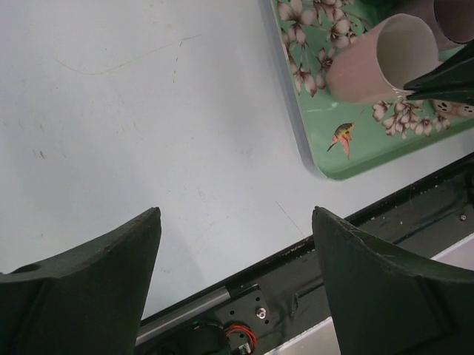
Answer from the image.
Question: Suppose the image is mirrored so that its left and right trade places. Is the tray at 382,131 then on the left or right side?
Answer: Left.

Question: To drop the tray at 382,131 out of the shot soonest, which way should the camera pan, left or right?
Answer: Left.

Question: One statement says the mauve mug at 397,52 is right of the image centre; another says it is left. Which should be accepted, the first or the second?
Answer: The first.

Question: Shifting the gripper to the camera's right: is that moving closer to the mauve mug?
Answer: Yes.

